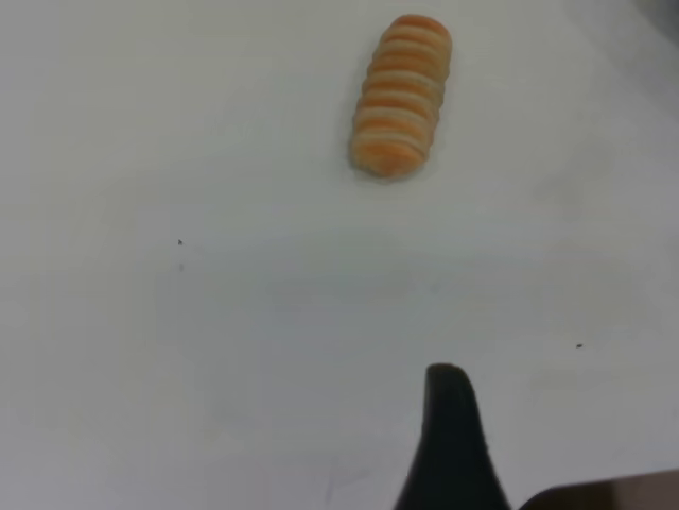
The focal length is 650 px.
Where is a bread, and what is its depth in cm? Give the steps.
Location: (404, 85)
Opposite edges: (363, 86), (439, 105)
Size in the image = sqrt((439 - 363)**2 + (105 - 86)**2) = 78 px
Physical size ~ 6.2 cm
Distance from the camera = focal length * physical size / size in the image = 650 * 6.2 / 78 = 51.7 cm
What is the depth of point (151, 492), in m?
0.421
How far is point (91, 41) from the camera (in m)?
0.572
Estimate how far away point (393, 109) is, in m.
0.494
